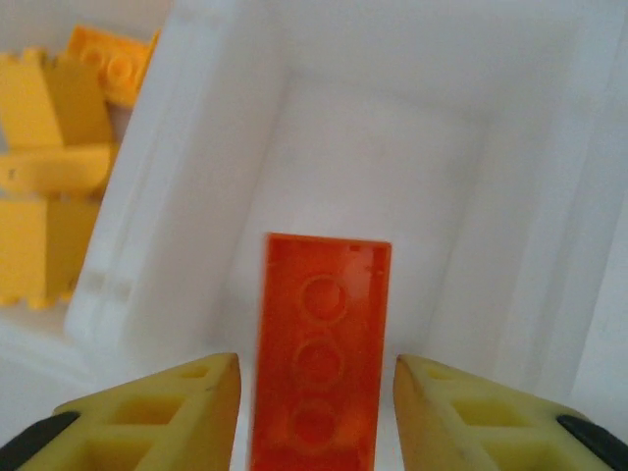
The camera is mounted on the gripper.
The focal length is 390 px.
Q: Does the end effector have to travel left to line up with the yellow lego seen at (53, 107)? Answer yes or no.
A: yes
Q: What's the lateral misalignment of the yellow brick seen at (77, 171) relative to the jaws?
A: My estimate is 10.4 cm to the left.
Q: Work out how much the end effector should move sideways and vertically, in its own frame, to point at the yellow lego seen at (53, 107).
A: Move 11.3 cm to the left and 4.8 cm up.
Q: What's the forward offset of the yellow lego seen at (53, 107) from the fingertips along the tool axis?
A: 10.0 cm.
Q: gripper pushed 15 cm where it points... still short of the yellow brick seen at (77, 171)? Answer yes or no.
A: no
